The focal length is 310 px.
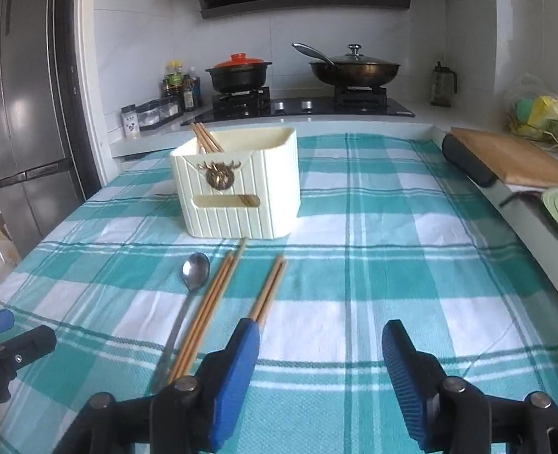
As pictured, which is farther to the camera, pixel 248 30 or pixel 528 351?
pixel 248 30

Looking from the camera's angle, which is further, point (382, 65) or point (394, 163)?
point (382, 65)

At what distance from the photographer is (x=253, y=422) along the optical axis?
194mm

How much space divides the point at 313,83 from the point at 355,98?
1.260ft

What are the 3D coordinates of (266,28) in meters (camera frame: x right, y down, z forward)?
(-0.084, -0.875, 1.145)

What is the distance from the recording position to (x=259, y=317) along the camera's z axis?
0.28 metres

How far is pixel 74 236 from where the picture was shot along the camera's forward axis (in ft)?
1.60

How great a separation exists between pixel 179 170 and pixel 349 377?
1.030 feet

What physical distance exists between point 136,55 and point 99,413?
127.7 centimetres

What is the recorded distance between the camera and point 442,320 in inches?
9.92

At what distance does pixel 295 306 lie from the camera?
0.980 feet

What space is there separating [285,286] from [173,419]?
0.869 ft

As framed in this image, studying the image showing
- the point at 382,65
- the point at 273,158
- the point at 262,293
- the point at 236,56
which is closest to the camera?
the point at 262,293

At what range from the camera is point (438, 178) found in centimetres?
53.7

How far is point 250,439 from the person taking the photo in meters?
0.18

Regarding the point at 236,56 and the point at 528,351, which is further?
the point at 236,56

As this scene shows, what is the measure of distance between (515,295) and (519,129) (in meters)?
0.66

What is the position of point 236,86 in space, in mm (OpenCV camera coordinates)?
(-162, -497, 1001)

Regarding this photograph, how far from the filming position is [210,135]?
46.7 cm

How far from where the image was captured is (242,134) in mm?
467

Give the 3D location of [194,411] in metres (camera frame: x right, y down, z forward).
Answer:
(-0.024, 0.048, 0.068)

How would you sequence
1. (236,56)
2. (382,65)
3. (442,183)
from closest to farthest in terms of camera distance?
1. (442,183)
2. (382,65)
3. (236,56)

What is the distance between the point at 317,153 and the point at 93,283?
54.7 centimetres
